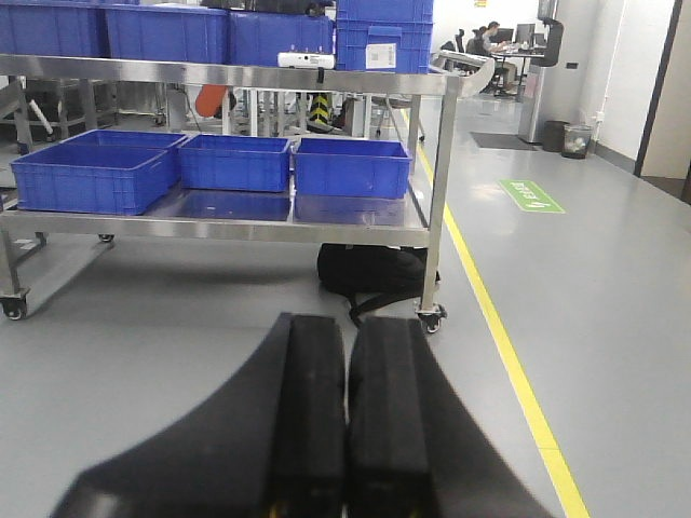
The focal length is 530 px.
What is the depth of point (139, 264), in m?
2.31
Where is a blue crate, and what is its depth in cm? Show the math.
Location: (332, 167)
Opposite edges: (295, 165), (409, 170)
Apparent size = √((409 - 295)² + (170 - 165)²) = 114 px
Actual size ≈ 40.4 cm
Depth = focal length × actual size / apparent size = 530 × 40.4 / 114 = 187.8 cm
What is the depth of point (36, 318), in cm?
188.3
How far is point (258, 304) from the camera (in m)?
2.05
